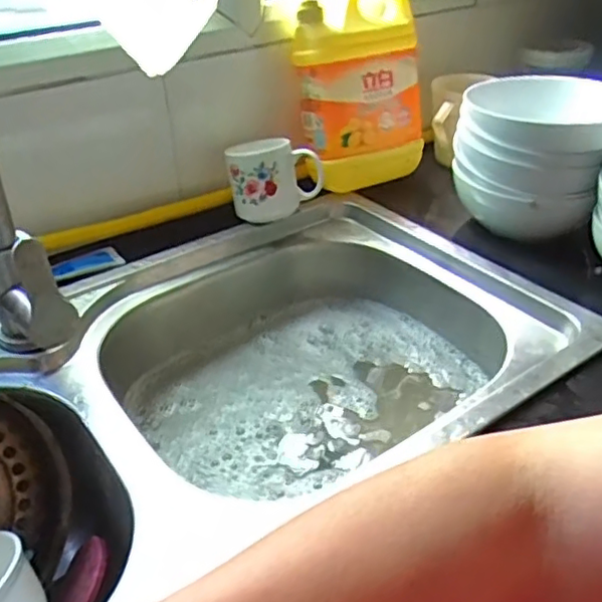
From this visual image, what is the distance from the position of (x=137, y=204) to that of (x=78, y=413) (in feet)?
0.97

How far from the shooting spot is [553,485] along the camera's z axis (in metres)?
0.25

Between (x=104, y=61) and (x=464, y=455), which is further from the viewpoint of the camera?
(x=104, y=61)

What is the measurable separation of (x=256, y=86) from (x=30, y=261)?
37.4 centimetres

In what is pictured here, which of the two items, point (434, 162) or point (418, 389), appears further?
point (434, 162)

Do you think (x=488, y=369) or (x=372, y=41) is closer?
(x=488, y=369)

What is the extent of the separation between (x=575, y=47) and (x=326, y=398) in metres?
0.67

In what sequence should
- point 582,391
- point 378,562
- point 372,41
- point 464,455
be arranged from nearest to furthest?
point 378,562 < point 464,455 < point 582,391 < point 372,41

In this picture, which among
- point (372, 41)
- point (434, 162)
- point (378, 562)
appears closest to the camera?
point (378, 562)

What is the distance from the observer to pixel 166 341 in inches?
26.14

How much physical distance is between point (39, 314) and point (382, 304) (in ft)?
1.23

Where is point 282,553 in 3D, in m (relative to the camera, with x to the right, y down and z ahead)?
(-0.007, 0.093, 0.237)

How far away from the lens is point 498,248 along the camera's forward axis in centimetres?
65.7

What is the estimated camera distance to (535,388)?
1.571 ft

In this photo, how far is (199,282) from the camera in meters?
0.67

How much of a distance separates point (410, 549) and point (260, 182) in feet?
1.63

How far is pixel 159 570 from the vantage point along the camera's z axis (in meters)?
0.39

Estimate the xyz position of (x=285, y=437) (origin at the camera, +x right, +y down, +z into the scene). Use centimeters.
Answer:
(-1.3, 12.1, 56.8)

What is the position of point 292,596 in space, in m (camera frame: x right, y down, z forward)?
(-0.003, 0.103, 0.226)

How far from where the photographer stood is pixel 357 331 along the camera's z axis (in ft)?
2.27

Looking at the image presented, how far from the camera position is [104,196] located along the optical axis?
0.76 meters

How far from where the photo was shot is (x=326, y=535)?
0.24 metres

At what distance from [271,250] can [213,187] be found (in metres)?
0.10
